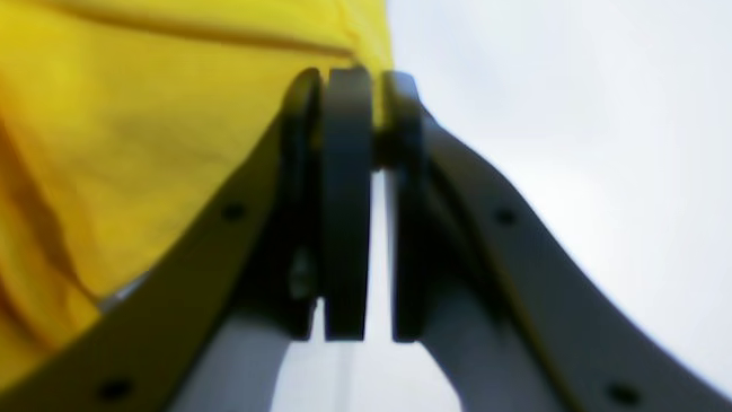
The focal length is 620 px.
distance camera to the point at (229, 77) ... 5.7 in
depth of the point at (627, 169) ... 7.0 in
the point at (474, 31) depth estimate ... 6.6 in
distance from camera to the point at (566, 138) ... 6.9 in
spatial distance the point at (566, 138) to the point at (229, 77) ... 3.7 in
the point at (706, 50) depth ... 6.6 in
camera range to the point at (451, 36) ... 6.6 in
